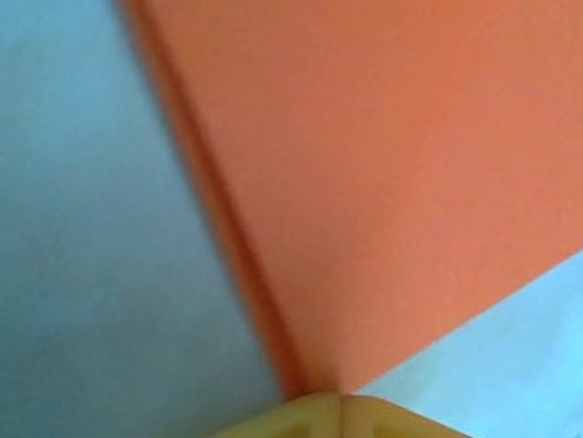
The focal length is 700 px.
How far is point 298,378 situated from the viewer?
0.092 m

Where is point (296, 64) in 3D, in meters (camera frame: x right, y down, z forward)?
(0.001, -0.017, 0.077)

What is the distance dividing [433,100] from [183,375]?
45 mm

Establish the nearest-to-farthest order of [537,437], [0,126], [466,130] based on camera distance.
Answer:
[0,126], [466,130], [537,437]

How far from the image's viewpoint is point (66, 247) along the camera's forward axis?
0.075 meters

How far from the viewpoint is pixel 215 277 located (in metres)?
0.083

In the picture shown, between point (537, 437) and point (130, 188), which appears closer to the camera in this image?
point (130, 188)

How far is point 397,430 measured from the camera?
0.272 ft

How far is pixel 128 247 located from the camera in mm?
78

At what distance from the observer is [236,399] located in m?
0.089

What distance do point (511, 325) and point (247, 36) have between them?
61mm

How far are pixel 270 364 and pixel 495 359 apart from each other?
0.037 m

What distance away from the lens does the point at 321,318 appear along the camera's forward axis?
89mm

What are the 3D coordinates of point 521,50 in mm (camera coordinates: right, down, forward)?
(31, -22, 90)

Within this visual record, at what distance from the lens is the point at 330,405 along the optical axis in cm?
8.8

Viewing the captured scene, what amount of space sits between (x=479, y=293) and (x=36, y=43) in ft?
0.219

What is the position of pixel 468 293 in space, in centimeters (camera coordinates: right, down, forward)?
(2.5, 1.1, 9.9)

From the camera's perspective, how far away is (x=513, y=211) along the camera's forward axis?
9.8cm

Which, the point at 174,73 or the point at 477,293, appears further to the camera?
the point at 477,293

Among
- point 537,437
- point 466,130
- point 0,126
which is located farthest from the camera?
point 537,437

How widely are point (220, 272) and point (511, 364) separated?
0.052m

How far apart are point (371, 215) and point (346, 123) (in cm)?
1.3
